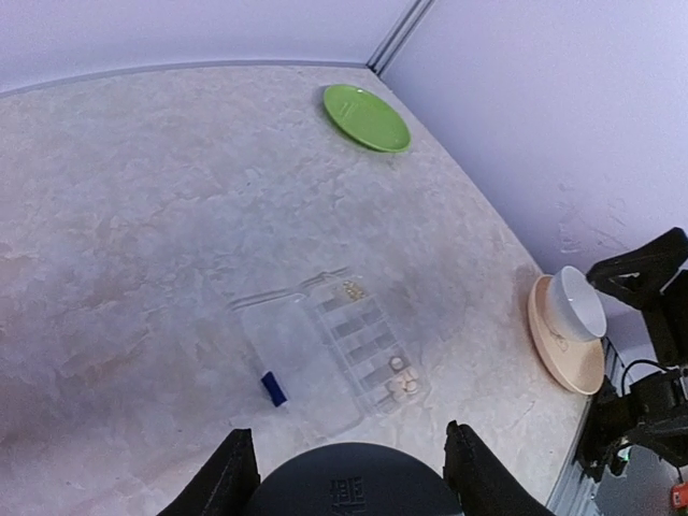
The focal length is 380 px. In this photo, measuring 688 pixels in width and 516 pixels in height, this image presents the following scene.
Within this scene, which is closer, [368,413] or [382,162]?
[368,413]

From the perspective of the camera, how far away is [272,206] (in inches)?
14.82

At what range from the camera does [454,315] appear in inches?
16.63

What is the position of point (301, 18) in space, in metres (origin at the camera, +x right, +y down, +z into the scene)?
(-0.070, -0.387, 0.527)

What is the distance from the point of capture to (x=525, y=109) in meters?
0.597

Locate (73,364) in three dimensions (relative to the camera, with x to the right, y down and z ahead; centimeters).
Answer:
(-18.8, 7.4, 21.0)

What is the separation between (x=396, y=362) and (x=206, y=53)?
491 millimetres

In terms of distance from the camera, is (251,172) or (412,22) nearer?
(251,172)

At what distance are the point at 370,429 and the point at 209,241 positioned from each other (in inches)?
8.38

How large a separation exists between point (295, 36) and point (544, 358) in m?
0.622

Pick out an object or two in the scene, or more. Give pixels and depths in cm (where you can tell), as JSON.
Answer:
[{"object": "dark blue pill", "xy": [274, 388], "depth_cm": 26.5}, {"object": "white bowl", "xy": [578, 306]}, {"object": "round green plate", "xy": [368, 116], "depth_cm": 55.9}, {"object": "clear rectangular plastic pill box", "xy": [285, 339]}]

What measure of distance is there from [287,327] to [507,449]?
0.904ft

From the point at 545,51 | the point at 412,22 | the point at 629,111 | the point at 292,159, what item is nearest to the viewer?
the point at 292,159

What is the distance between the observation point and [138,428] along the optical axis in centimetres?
21.2

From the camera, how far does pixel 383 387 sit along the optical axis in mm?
325

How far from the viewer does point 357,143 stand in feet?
1.687

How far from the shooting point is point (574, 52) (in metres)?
0.495

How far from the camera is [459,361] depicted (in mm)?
388
